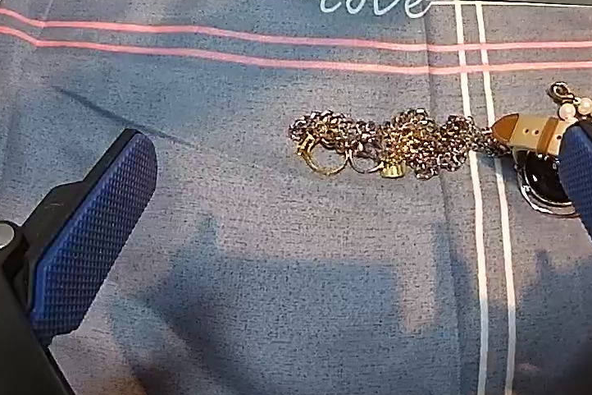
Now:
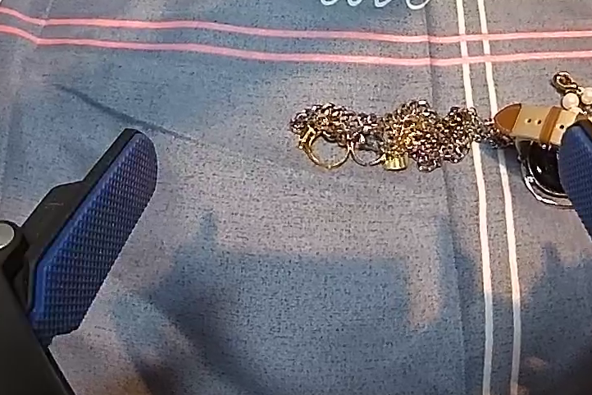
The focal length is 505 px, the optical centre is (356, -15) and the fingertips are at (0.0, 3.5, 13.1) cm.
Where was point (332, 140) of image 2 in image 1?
[331, 147]
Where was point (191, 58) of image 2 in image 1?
[190, 63]
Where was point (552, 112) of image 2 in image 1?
[549, 122]
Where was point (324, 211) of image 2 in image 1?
[322, 217]
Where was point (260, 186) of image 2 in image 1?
[258, 192]
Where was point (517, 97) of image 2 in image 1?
[515, 106]
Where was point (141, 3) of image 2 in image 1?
[141, 7]
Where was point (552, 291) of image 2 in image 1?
[547, 298]
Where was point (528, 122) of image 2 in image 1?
[525, 132]
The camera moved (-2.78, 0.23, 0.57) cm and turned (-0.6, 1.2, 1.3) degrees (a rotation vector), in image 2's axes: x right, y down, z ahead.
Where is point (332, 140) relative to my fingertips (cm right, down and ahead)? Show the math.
Match in image 1: (331, 147)
Lens distortion: small
With the camera's turn undone = (331, 147) rotated by (0.6, -1.2, -1.3) degrees = (324, 142)
Shift in x = 324 − 332 = -8 px, too small to triangulate
Estimated depth ≈ 24.5 cm
Right of the camera ≈ -1.2 cm
Down from the camera ≈ 7.8 cm
From the fingertips = (right, down, depth) − fingertips = (-1.2, 7.8, 24.5) − (0.0, 3.5, 13.1) = (-1.2, 4.3, 11.4) cm
Between the fingers? no
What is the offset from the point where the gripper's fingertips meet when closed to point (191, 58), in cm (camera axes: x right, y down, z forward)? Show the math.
Match in image 1: (190, 63)
Lens distortion: too large to triangulate
Estimated depth ≈ 26.4 cm
Right of the camera ≈ -9.0 cm
Down from the camera ≈ 4.0 cm
From the fingertips = (right, down, depth) − fingertips = (-9.0, 4.0, 26.4) − (0.0, 3.5, 13.1) = (-9.0, 0.5, 13.3) cm
Between the fingers? no
